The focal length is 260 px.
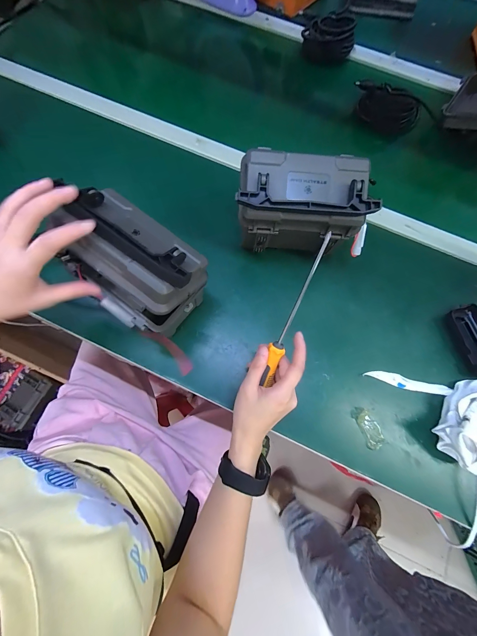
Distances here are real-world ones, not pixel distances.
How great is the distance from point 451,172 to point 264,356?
0.627 metres

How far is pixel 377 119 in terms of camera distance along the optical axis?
561mm

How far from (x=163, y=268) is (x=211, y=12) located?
843mm

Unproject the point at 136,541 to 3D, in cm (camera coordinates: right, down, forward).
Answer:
(-8.9, 19.5, 22.9)

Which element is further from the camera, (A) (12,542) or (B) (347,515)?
(B) (347,515)

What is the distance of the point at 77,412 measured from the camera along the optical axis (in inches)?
19.51

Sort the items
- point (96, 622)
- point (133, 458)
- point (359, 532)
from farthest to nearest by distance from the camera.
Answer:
1. point (359, 532)
2. point (133, 458)
3. point (96, 622)

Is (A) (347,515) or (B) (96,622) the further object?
(A) (347,515)

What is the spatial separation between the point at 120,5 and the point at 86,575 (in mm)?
1191

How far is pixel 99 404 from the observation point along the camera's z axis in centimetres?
50.4

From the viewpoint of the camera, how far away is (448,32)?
0.680 m

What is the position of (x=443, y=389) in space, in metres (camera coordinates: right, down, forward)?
(0.301, 0.106, 0.386)

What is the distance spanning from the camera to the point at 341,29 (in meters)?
0.584

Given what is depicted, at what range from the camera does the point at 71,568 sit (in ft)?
0.600

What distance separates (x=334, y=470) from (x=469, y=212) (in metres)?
0.862

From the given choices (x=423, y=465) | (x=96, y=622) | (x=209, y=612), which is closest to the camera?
(x=96, y=622)

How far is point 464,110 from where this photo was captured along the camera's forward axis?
535 mm

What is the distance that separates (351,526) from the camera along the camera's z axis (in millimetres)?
889

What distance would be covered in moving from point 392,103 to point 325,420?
2.069ft

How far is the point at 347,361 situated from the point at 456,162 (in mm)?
533

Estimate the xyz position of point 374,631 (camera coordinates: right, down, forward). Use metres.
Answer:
(0.223, 0.513, 0.429)

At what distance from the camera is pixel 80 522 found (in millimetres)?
212

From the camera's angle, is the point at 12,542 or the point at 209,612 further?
the point at 209,612
